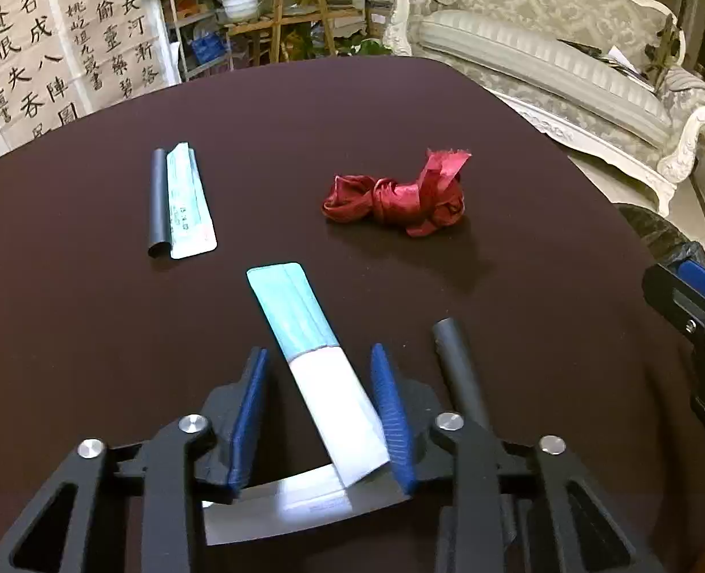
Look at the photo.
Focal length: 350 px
Prompt: Quick one: depth of the spot at pixel (95,398)?
Response: around 10.8cm

Prompt: please estimate depth for the spot at pixel (122,264)
Response: around 14.7cm

Prompt: For the log: distance between the spot at pixel (606,392) and the spot at pixel (558,280)?
Response: around 6.1cm

Prompt: If I'm looking through this camera, how far away is the spot at pixel (360,10)?
Response: around 110.4cm

Prompt: depth of the spot at pixel (558,280)
Response: around 15.5cm

Prompt: Give the depth of the spot at pixel (513,20) relative to the camera.
Response: around 137.7cm

